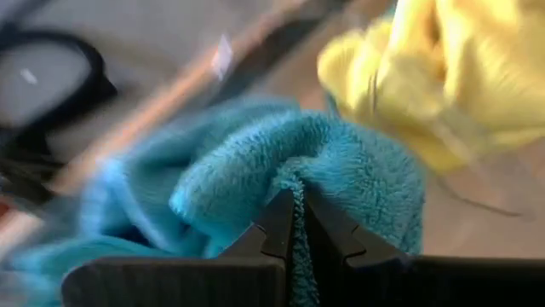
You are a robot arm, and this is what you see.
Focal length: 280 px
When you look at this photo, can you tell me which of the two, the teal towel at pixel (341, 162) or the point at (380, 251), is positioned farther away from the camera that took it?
teal towel at pixel (341, 162)
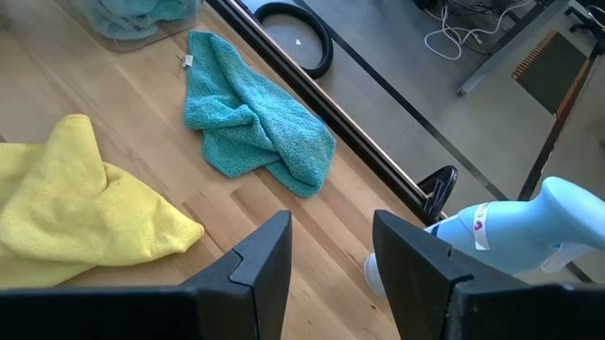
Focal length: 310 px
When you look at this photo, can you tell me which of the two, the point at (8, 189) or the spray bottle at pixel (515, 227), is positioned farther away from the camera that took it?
point at (8, 189)
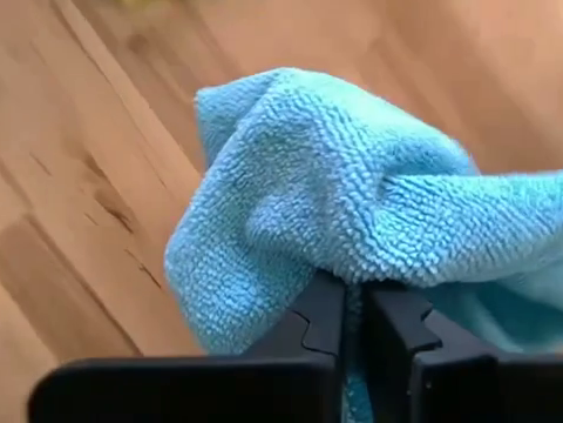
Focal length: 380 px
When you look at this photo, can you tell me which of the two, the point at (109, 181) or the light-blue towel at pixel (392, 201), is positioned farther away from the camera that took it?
point at (109, 181)
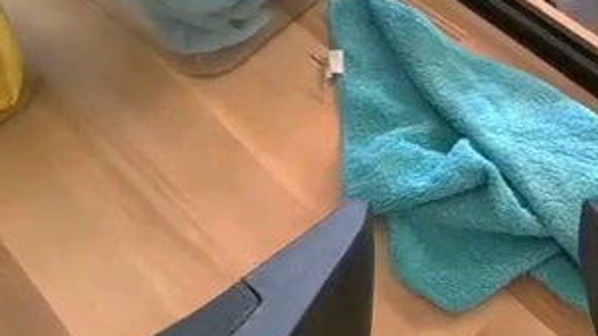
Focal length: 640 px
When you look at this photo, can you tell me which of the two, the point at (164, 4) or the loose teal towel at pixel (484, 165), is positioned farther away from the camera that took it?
point at (164, 4)
